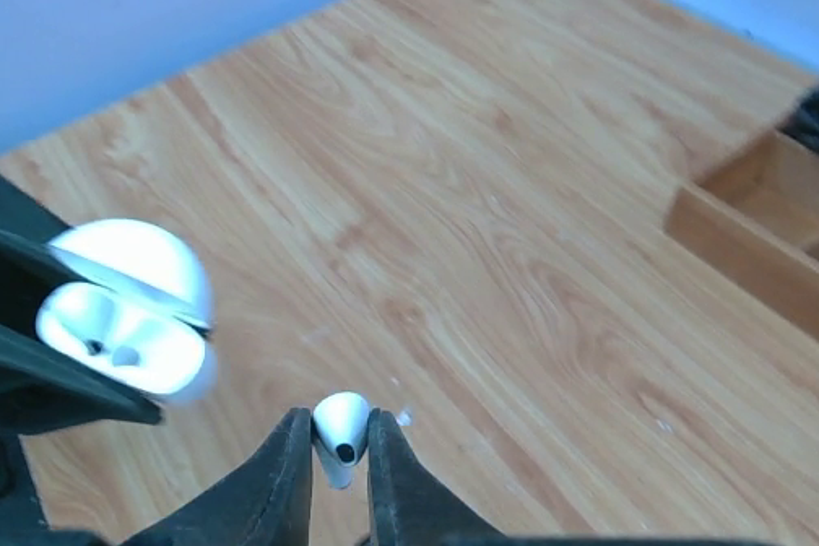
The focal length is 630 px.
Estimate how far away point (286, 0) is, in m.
0.715
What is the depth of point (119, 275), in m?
0.158
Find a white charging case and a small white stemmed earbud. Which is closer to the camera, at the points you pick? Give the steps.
White charging case: pixel (134, 324), depth ≈ 16.3 cm
Small white stemmed earbud: pixel (338, 416), depth ≈ 13.6 cm
Depths: 13.6 < 16.3
Closer: small white stemmed earbud
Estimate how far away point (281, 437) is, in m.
0.123
